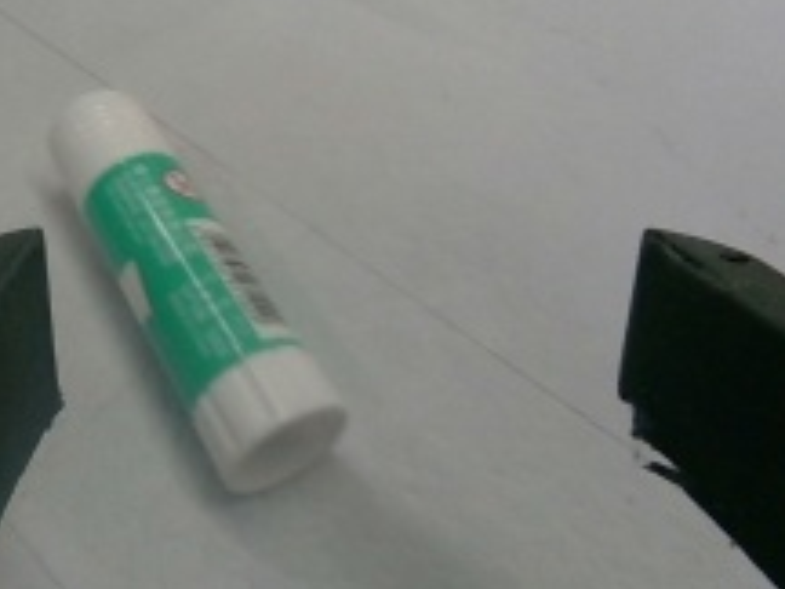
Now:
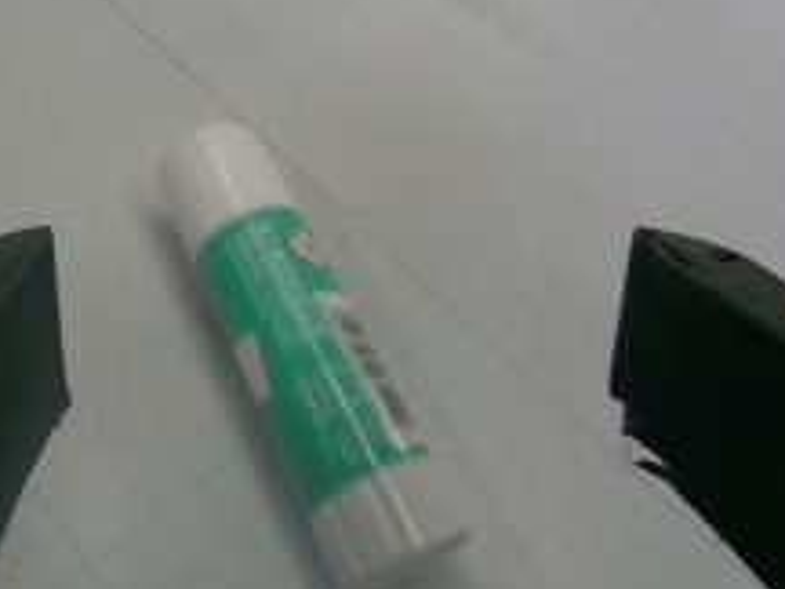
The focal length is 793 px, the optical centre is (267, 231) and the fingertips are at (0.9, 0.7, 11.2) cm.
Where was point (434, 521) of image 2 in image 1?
[299, 397]
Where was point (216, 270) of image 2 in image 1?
[99, 215]
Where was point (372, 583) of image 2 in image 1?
[258, 477]
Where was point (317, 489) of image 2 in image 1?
[194, 386]
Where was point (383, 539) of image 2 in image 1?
[252, 417]
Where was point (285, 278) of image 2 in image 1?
[158, 208]
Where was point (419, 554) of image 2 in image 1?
[286, 428]
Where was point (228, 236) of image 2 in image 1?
[107, 182]
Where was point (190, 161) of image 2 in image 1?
[73, 124]
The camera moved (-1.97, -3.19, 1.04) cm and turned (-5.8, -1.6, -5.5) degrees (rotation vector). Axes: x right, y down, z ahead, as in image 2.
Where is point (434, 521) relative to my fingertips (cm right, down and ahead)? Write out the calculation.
In image 1: (299, 397)
Lens distortion: small
With the camera's turn undone = (299, 397) rotated by (5.8, 1.6, 5.5) degrees = (308, 318)
Shift in y = 318 − 521 = -203 px
Pixels from centre = 318 − 231 = 87 px
Depth = (focal length × move down − pixels from centre × move ahead) ÷ shift = (793 × (-3.19) − 87 × 1.04) ÷ (-203) = (-2529.67 − 90.48) ÷ (-203) = -2620.15 ÷ (-203) = 12.9 cm
Right of the camera = (x − centre x) × depth ÷ focal length = (434 − 267) × 12.9 ÷ 793 = 2.7 cm
Down from the camera = (y − centre y) × depth ÷ focal length = (521 − 231) × 12.9 ÷ 793 = 4.7 cm
From the fingertips = (right, down, depth) − fingertips = (2.7, 4.7, 12.9) − (0.9, 0.7, 11.2) = (1.8, 4.0, 1.7) cm
If I closed now, would that point be between the fingertips? no
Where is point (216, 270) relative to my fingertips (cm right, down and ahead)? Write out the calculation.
In image 1: (99, 215)
Lens distortion: small
With the camera's turn undone = (99, 215) rotated by (5.8, 1.6, 5.5) degrees = (127, 120)
Shift in y = 120 − 270 = -150 px
Pixels from centre = 120 − 231 = -111 px
Depth = (focal length × move down − pixels from centre × move ahead) ÷ shift = (793 × (-3.19) − (-111) × 1.04) ÷ (-150) = (-2529.67 − (-115.44)) ÷ (-150) = -2414.23 ÷ (-150) = 16.1 cm
Right of the camera = (x − centre x) × depth ÷ focal length = (216 − 267) × 16.1 ÷ 793 = -1.0 cm
Down from the camera = (y − centre y) × depth ÷ focal length = (270 − 231) × 16.1 ÷ 793 = 0.8 cm
From the fingertips = (right, down, depth) − fingertips = (-1.0, 0.8, 16.1) − (0.9, 0.7, 11.2) = (-1.9, 0.1, 4.9) cm
If I closed now, would that point be between the fingertips? no
